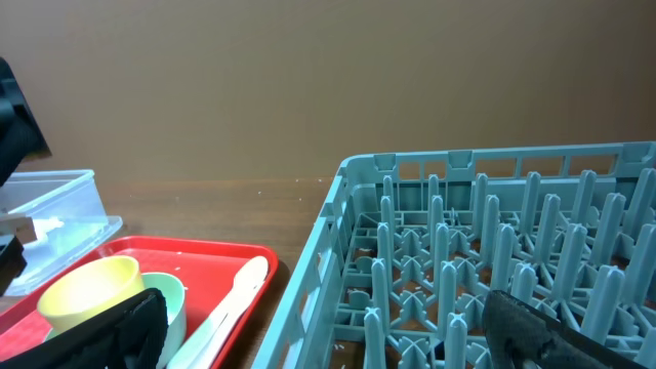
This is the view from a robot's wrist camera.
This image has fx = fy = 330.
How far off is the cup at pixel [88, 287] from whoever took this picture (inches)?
11.5 in
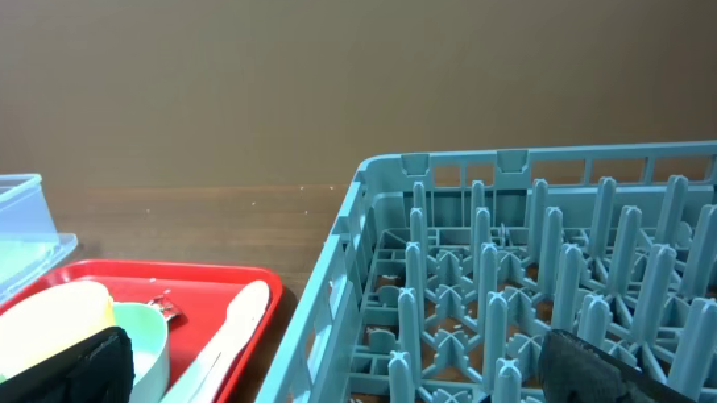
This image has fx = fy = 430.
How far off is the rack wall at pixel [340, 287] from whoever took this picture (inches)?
12.2 in
